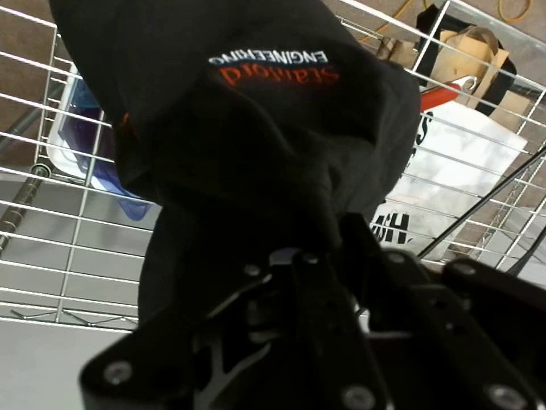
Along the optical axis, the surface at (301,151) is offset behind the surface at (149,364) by 0.079 m.
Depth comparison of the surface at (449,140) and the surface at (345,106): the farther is the surface at (449,140).
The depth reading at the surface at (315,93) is 0.183 m.
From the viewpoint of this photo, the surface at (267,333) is 0.123 m away.
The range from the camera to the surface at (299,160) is 0.157 m.
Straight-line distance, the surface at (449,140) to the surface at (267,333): 0.693 m.
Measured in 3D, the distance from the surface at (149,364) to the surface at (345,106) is 0.134 m.
